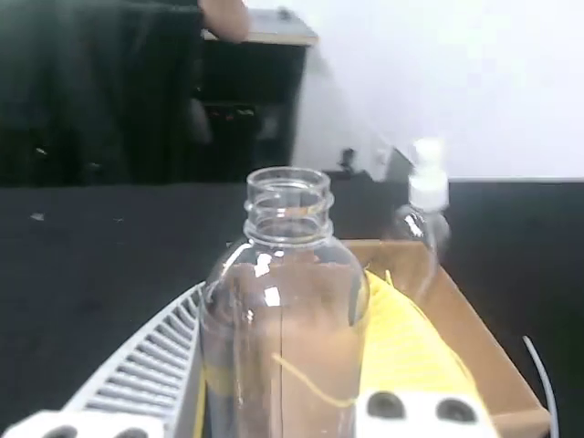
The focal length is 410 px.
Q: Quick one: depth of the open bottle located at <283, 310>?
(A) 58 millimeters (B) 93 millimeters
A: (B)
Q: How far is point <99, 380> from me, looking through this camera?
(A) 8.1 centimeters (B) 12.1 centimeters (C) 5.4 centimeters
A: (A)
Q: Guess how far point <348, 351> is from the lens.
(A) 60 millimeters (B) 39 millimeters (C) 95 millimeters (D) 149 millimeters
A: (C)
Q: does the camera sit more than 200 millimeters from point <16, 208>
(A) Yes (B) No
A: (A)
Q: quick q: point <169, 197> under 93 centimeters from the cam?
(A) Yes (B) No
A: (A)
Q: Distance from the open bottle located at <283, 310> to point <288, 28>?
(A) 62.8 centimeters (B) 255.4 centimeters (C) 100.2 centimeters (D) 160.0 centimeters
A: (D)
